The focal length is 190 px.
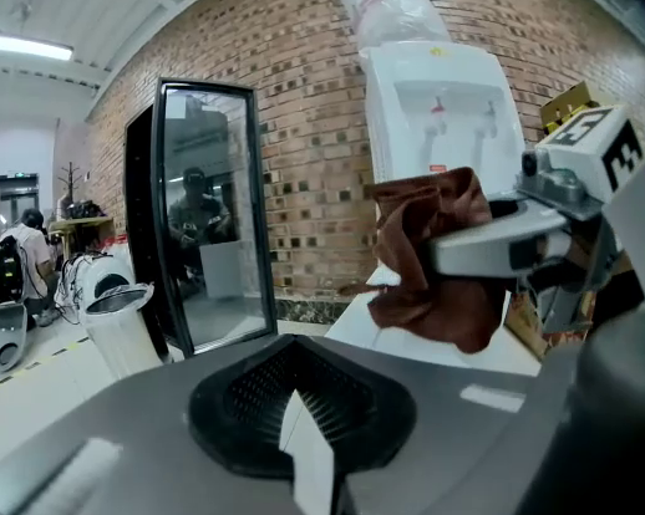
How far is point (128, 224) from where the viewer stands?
54.4 cm

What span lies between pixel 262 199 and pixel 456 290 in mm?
638

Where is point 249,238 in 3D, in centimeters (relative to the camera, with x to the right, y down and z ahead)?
(-26.8, -7.0, 65.6)

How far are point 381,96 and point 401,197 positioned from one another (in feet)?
0.948

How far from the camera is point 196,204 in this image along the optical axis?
510 mm

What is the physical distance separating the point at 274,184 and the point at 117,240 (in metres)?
1.317

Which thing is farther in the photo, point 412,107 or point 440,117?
point 412,107

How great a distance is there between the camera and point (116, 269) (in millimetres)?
558

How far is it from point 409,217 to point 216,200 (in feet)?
2.042

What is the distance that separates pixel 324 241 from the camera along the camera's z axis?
79.0cm

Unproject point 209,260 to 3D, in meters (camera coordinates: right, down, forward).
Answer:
(-0.382, 0.016, 0.569)

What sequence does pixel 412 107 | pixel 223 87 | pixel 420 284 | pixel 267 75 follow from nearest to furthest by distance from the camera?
pixel 420 284, pixel 412 107, pixel 223 87, pixel 267 75

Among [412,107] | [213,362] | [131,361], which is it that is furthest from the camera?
[131,361]

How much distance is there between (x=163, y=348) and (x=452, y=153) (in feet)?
3.350

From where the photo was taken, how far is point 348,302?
828 mm

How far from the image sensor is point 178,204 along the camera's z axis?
469mm

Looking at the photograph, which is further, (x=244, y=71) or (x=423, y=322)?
(x=244, y=71)

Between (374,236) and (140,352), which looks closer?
(140,352)

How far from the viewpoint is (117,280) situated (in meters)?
0.544

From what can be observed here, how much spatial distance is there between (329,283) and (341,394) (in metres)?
0.760

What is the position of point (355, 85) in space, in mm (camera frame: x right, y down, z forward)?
(163, -694, 595)

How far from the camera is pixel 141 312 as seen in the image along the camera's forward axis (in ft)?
1.412

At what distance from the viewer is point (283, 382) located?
0.307 ft
